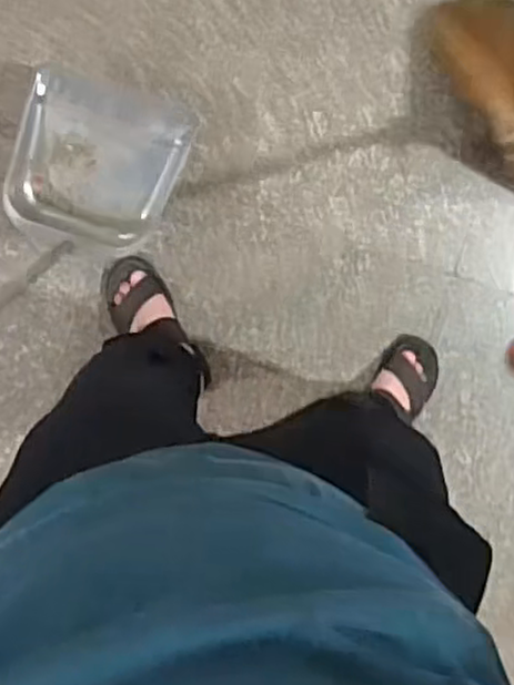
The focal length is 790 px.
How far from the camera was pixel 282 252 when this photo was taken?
137.3cm

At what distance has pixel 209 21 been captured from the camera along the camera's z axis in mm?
1293

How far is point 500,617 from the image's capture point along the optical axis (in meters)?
1.500

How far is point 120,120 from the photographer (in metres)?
1.201

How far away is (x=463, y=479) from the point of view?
4.788 ft

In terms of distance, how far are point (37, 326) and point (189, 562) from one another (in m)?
1.124

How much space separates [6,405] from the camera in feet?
4.594

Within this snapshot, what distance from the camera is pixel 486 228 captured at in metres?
1.373

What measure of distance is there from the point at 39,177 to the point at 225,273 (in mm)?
352

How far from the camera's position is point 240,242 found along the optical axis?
1364mm

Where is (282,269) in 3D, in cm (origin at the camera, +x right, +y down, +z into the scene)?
(4.5, -13.1, 137.8)

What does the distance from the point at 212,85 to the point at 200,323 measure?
0.409m

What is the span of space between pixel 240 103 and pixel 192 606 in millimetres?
1145

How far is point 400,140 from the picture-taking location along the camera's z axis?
4.420 ft

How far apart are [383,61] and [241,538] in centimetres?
115.2

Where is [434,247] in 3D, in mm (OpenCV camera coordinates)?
(313, -170, 1381)

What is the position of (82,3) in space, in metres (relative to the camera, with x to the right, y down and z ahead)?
(-0.292, -0.568, 1.272)

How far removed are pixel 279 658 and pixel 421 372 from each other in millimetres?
1148
